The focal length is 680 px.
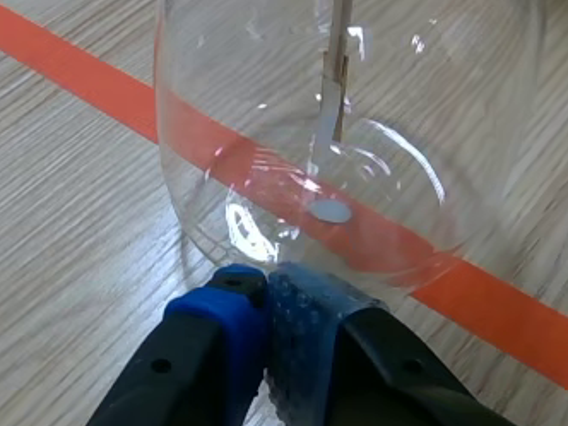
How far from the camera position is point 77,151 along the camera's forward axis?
0.753 feet

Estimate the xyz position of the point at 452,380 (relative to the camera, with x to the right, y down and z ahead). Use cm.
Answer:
(2.2, 2.3, 9.1)

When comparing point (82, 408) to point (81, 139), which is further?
point (81, 139)

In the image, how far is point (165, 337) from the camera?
99mm

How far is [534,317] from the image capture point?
0.616 feet

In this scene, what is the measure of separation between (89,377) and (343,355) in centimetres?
9.8

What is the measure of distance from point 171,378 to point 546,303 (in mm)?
136

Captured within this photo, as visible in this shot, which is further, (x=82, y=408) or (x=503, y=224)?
(x=503, y=224)

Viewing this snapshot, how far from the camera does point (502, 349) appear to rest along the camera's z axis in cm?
18.2

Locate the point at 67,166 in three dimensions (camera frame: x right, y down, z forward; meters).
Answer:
(-0.074, -0.016, 0.225)

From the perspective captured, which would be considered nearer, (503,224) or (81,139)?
(503,224)

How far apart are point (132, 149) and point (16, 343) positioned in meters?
0.08

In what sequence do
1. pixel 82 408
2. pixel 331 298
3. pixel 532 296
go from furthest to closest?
pixel 532 296
pixel 82 408
pixel 331 298

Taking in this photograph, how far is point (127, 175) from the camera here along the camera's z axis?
0.22 m

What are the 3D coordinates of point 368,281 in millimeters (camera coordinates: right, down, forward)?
(22, 19, 182)

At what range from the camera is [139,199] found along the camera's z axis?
0.22 meters

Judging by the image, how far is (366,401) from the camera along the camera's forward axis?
9.5 centimetres

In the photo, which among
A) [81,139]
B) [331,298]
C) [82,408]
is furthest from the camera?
[81,139]

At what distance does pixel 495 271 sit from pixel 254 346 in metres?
0.10

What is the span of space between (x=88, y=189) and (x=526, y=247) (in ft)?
0.45

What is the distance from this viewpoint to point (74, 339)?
18.3cm

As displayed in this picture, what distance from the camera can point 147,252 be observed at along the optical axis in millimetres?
202
